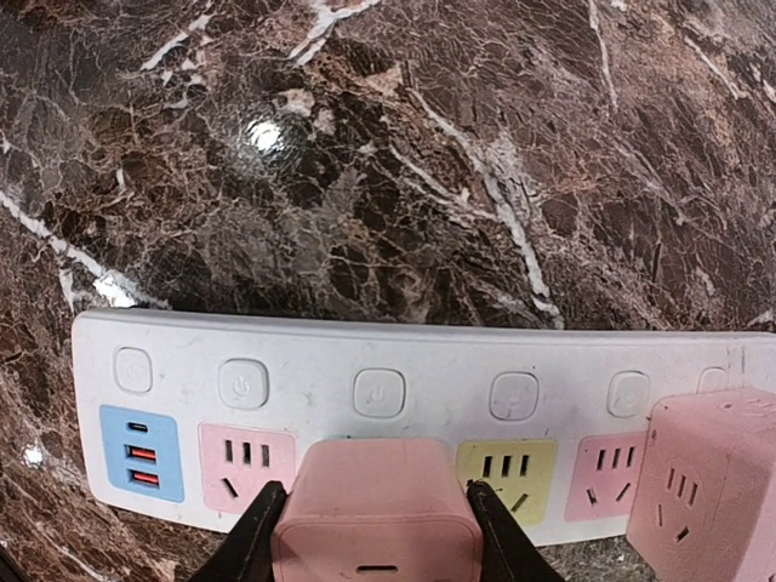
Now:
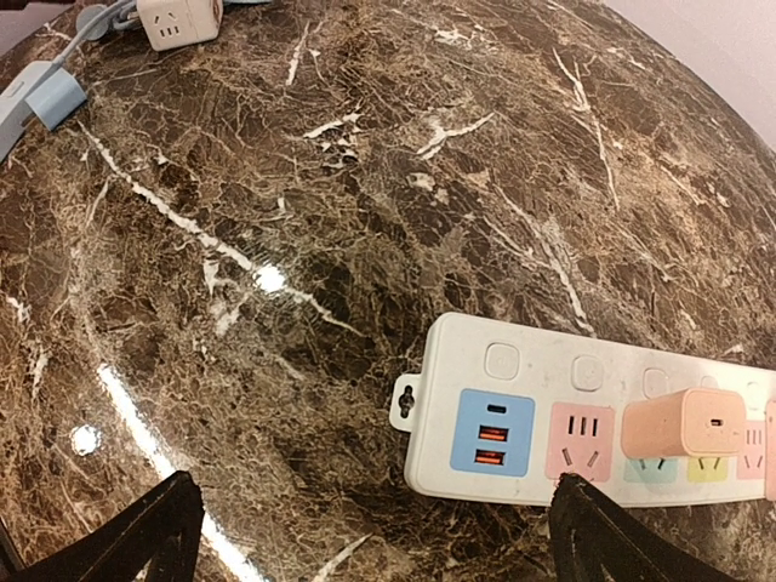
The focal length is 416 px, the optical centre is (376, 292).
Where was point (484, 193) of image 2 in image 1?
[392, 105]
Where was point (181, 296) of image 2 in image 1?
[48, 317]
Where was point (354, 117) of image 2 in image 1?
[204, 20]
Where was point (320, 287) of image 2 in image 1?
[174, 290]
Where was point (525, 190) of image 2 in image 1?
[461, 92]
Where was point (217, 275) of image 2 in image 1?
[73, 288]
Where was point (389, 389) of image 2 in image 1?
hidden
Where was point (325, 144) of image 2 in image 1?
[166, 75]
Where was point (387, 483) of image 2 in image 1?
hidden
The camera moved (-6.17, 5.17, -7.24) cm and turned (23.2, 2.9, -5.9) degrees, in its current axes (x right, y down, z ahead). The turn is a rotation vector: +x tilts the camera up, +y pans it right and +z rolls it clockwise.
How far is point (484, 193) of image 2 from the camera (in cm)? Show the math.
Same point in image 1: (392, 105)
Lens distortion: too large to triangulate
Estimated depth ~ 23.6 cm
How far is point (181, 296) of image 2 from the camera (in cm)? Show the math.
Same point in image 1: (48, 317)
Lens distortion: too large to triangulate
Estimated depth ~ 20.5 cm
